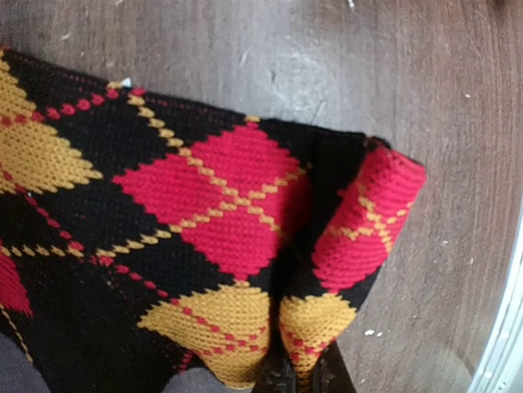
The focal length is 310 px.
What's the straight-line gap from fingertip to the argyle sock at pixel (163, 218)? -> approx 0.062 m
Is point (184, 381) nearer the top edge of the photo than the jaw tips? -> no
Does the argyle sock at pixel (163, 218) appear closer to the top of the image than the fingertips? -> yes
